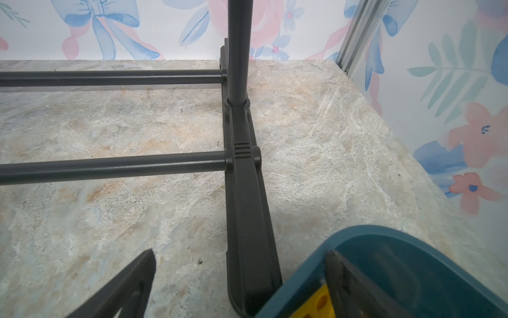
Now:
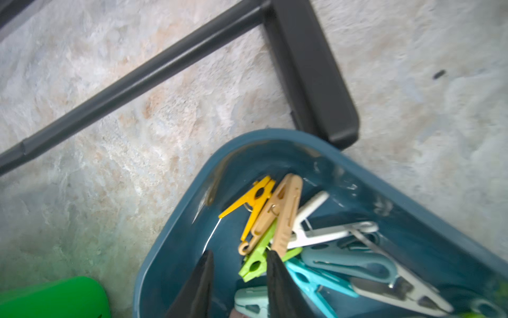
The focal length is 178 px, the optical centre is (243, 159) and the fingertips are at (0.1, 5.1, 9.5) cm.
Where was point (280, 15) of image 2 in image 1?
[235, 174]
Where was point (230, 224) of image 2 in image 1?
out of view
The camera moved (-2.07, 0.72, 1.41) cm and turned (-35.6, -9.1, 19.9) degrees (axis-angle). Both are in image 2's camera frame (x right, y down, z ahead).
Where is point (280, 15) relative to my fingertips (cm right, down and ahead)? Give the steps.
In image 1: (235, 174)
Lens distortion: small, but non-square pixels can throw off triangulation
Depth: about 12.3 cm
Right of the camera: about 2.6 cm
Down from the camera: about -9.3 cm
Offset = (right, down, depth) - fingertips = (2.6, -9.3, 12.3) - (0.1, 5.1, 9.5) = (2.5, -14.4, 2.8) cm
Between the fingers? no
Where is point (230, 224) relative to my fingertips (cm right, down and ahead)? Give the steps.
In image 1: out of view, so can't triangulate
Depth: about 16.2 cm
Right of the camera: about -1.2 cm
Down from the camera: about 5.5 cm
Offset = (right, down, depth) - fingertips = (-1.2, 5.5, 16.2) - (0.1, 5.1, 9.5) = (-1.3, 0.4, 6.7) cm
Between the fingers? no
